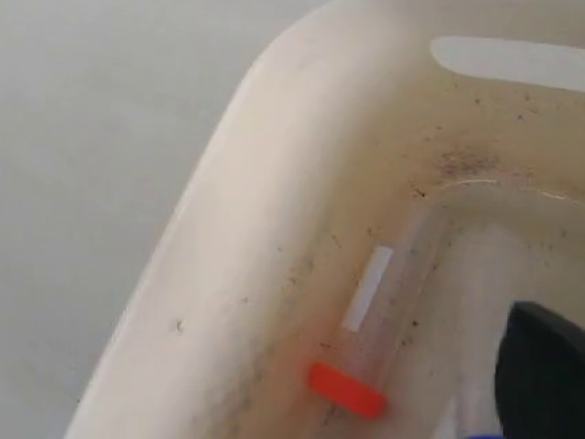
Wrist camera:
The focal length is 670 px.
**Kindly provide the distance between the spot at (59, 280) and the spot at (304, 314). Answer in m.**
I'd say 0.243 m.

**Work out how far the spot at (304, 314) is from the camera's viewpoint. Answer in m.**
0.324 m.

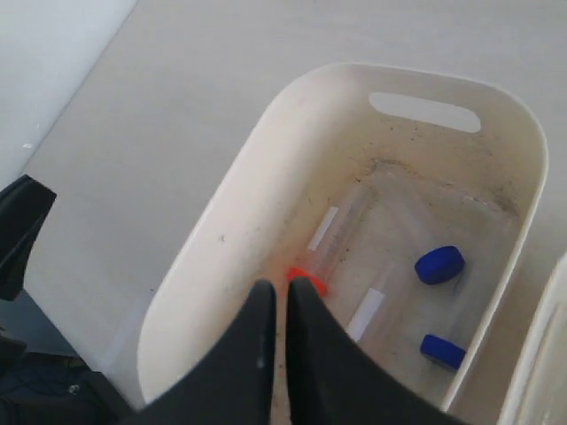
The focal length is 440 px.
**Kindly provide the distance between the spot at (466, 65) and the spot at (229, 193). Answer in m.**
I'd say 0.268 m.

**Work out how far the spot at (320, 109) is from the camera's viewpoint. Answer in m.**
0.315 m.

